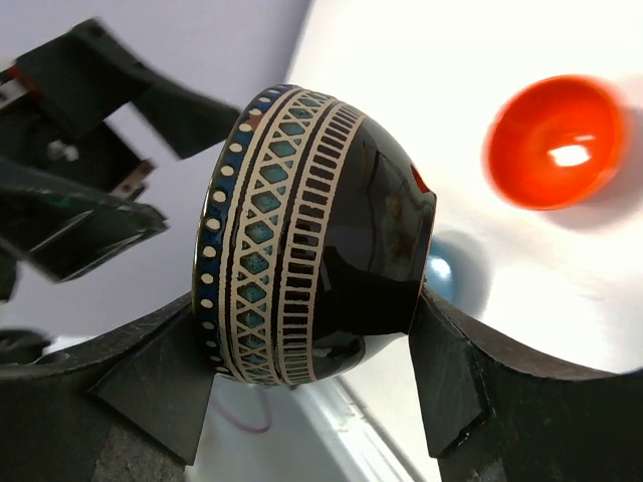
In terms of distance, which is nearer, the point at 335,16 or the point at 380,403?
the point at 380,403

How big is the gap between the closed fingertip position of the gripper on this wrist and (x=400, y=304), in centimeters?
3.9

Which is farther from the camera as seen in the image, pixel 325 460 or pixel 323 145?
pixel 325 460

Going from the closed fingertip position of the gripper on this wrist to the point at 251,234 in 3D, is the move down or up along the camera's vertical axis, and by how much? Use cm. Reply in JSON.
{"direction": "up", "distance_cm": 2.0}

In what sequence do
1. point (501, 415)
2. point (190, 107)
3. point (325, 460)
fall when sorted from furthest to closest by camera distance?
point (325, 460) → point (190, 107) → point (501, 415)

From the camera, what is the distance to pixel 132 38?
625 mm

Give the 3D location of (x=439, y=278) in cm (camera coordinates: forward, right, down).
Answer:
(45.1, 12.6, 4.5)

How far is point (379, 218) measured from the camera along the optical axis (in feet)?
0.37

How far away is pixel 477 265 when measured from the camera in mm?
424

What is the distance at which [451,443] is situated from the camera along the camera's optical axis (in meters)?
0.09

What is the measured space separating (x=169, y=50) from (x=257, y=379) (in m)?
0.70

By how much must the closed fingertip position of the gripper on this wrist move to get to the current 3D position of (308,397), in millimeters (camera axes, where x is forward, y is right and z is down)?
(478, -28, 234)

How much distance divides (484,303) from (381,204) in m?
0.35

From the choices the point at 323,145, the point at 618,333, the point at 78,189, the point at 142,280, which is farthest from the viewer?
the point at 142,280

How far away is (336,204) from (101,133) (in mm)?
230

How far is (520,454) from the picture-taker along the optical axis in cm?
6.3

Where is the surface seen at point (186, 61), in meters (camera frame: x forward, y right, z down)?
(0.683, -0.250, -0.309)

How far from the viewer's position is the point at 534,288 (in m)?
0.38

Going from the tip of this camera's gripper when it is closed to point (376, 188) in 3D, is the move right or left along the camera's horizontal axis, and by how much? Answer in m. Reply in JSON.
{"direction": "right", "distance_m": 0.019}

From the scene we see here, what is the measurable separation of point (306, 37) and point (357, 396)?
0.61 meters

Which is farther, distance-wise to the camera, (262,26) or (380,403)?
(262,26)

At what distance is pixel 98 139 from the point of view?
0.26m

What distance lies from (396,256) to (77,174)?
223 mm

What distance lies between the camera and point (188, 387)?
11.2 centimetres

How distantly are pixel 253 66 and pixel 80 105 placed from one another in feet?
1.85

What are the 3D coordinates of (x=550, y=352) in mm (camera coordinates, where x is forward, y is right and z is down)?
(361, 204, 105)

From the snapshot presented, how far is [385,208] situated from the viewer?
0.11 metres
